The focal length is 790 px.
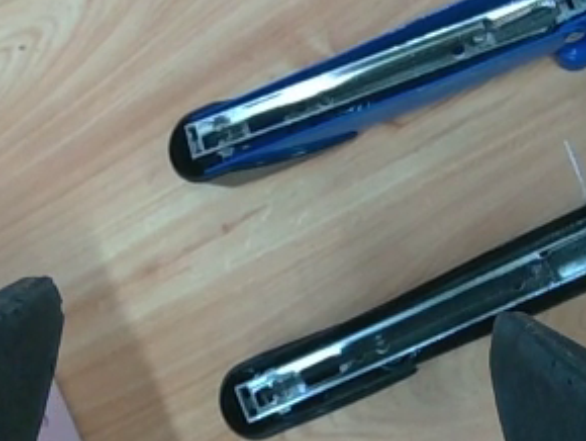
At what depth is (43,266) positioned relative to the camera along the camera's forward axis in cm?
34.3

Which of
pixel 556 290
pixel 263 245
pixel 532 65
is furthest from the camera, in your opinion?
pixel 263 245

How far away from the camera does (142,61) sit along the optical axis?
0.333 m

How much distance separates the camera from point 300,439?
293 mm

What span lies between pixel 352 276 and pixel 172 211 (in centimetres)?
8.1

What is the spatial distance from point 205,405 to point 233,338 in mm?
29

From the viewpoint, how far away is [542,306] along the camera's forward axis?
0.246 m

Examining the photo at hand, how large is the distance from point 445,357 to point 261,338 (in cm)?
7.0

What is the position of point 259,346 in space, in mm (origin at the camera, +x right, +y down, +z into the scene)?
(-13, 48, 302)

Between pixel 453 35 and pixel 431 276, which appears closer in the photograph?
pixel 453 35

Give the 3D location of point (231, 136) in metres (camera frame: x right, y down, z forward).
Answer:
(-0.022, -0.030, 0.283)

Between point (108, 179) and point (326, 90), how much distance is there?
0.368 ft

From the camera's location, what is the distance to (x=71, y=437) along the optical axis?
319 millimetres

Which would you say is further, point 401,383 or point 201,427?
point 201,427

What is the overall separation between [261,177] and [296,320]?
5.7cm

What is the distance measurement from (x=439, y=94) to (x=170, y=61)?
117 millimetres

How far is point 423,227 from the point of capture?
0.927 feet

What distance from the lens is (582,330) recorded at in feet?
0.853

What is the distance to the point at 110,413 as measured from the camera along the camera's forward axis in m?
0.325

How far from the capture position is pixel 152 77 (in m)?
0.330

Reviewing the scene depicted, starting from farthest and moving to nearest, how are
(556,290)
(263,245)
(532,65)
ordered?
(263,245)
(532,65)
(556,290)

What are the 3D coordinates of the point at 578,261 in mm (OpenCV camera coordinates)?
(86, 12, 240)

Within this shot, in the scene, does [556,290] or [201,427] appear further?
[201,427]
